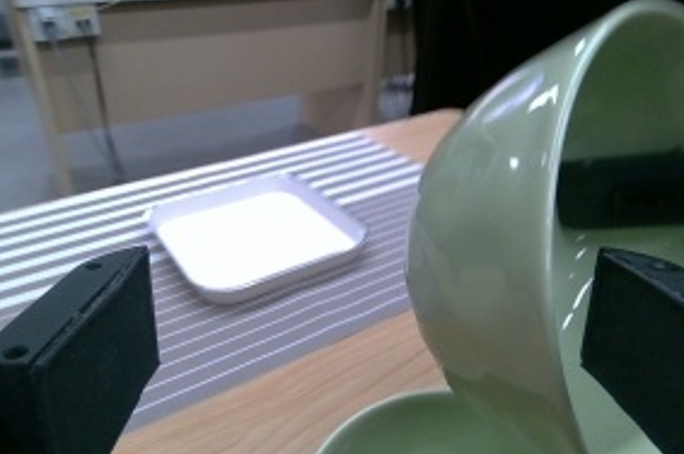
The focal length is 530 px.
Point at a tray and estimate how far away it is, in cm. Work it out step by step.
Pixel: (254, 235)
Edge pixels: (175, 258), (343, 213)
Span in pixels = sqrt((343 - 175)^2 + (258 - 213)^2) = 174 px
True span: about 14.5 cm
Distance = focal length * true span / span in pixels = 530 * 14.5 / 174 = 44.2 cm
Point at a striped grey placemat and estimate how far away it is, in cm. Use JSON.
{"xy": [13, 249], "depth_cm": 42.7}
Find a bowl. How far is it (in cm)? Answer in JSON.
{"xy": [634, 90], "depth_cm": 16.3}
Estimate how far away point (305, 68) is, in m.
1.799
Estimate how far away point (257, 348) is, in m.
0.336
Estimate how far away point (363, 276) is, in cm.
40.2
